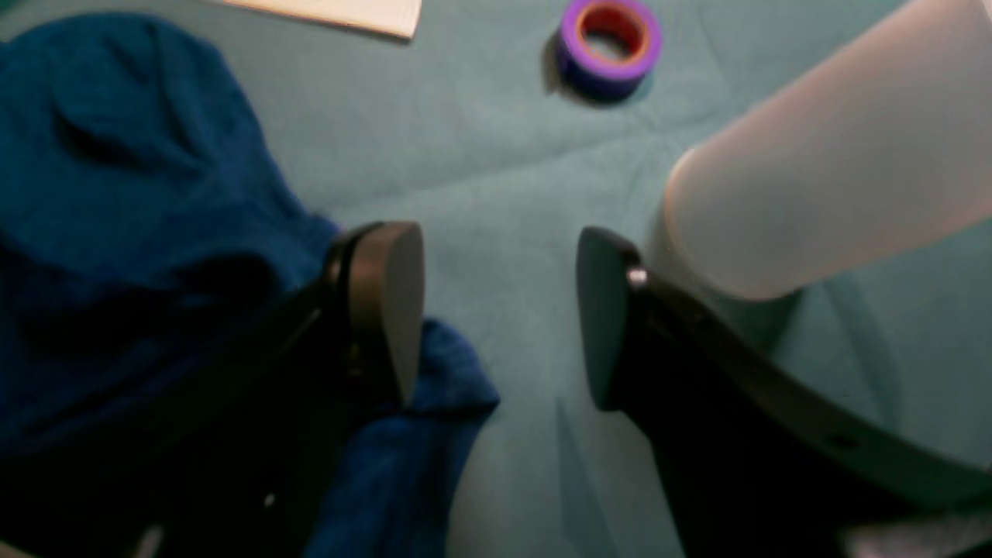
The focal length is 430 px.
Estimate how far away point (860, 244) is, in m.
0.14
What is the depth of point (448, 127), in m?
0.19
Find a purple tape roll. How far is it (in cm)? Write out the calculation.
Pixel: (604, 78)
Opposite edges: (556, 49), (660, 49)
Span in pixels = 660 - 556 = 104 px
True span ≈ 4.8 cm
Depth = focal length × true span / span in pixels = 430 × 4.8 / 104 = 19.8 cm
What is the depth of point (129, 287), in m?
0.15
